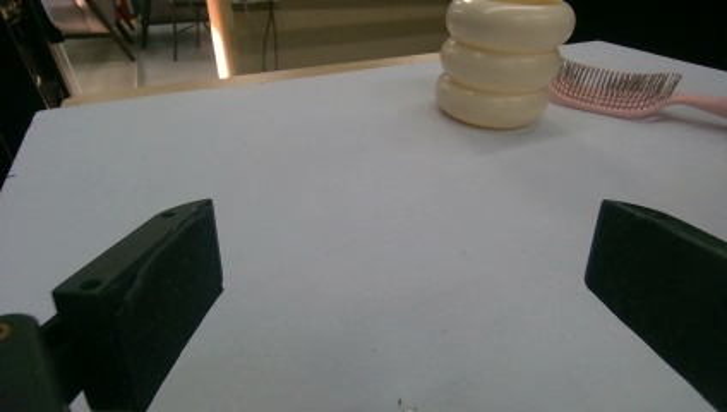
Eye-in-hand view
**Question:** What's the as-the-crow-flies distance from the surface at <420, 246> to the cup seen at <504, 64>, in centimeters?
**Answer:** about 17.8 centimeters

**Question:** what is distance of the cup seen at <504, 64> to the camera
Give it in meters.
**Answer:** about 0.297 meters

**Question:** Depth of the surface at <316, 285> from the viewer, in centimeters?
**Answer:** about 19.1 centimeters

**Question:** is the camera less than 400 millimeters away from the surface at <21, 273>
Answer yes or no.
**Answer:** yes

